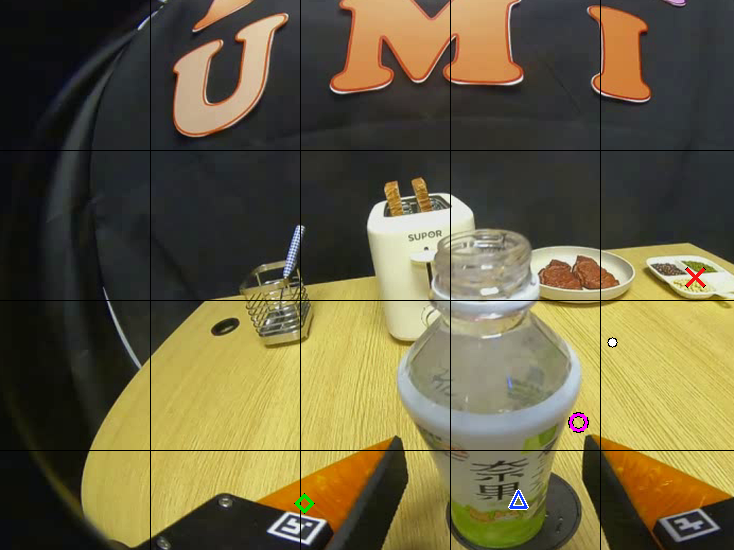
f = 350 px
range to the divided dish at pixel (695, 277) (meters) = 0.368
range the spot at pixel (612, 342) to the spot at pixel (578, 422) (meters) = 0.137
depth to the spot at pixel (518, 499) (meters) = 0.109
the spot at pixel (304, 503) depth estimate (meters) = 0.091
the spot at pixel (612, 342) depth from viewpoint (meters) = 0.309
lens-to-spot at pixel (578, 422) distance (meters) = 0.232
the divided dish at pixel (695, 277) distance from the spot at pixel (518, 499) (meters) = 0.533
